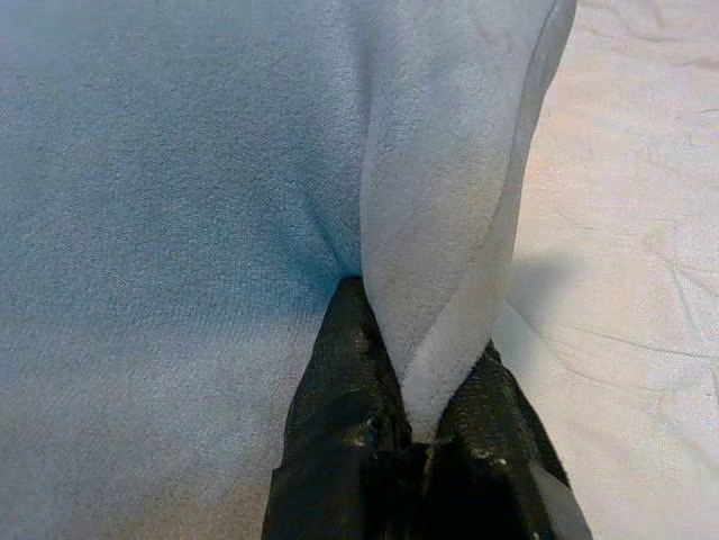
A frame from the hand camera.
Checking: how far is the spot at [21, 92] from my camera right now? 0.10 m.
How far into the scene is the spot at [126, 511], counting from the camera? 0.09 m.
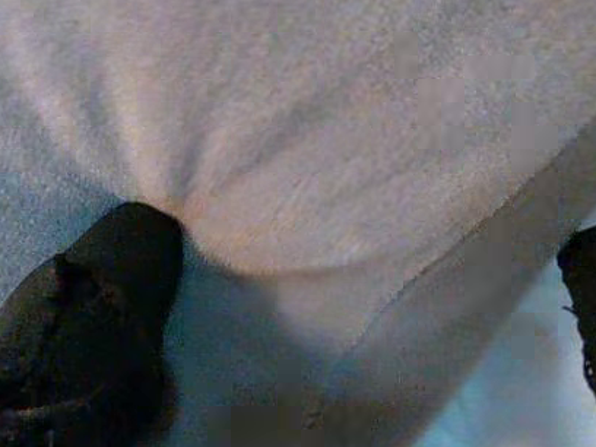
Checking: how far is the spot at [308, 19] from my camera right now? 0.07 m.
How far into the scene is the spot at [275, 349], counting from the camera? 0.10 m.
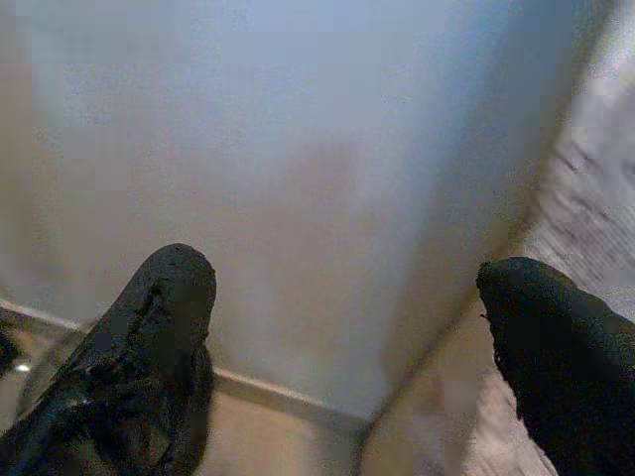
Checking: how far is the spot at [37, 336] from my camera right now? 0.85 m.
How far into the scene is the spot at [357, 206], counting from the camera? 0.39 m.
